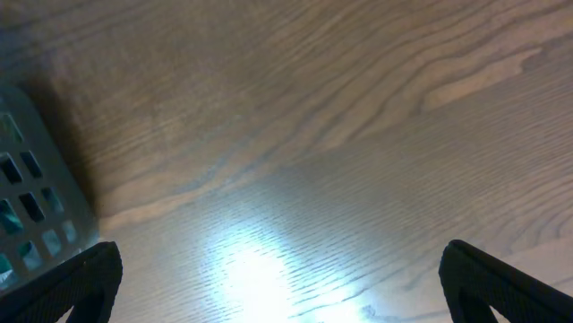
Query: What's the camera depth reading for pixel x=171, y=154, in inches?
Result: ~11.8 inches
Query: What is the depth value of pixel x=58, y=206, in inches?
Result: ~10.5 inches
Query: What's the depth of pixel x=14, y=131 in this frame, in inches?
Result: ~9.9 inches
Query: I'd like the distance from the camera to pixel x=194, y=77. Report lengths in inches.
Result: ~11.3 inches
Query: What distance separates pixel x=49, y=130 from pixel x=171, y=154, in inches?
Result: ~5.1 inches
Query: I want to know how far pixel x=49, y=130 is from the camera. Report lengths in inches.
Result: ~11.8 inches
